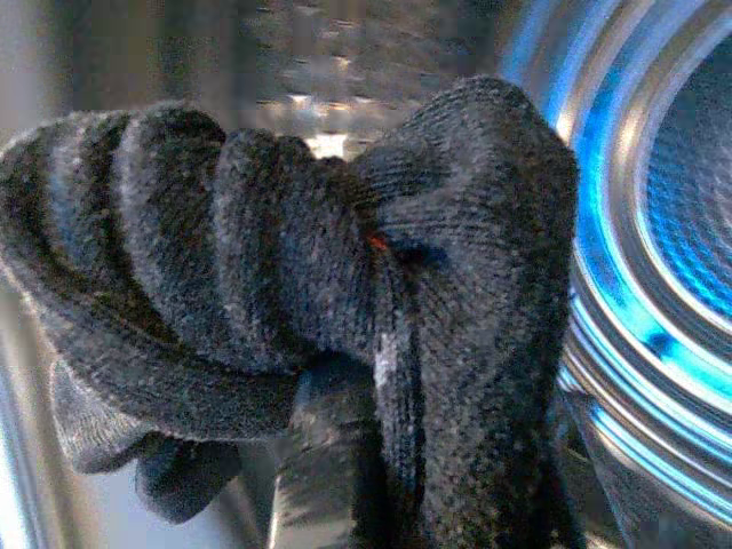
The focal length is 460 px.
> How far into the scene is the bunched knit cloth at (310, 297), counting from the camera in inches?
2.5 in
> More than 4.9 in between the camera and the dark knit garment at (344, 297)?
no
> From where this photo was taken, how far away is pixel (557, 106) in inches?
18.3 in
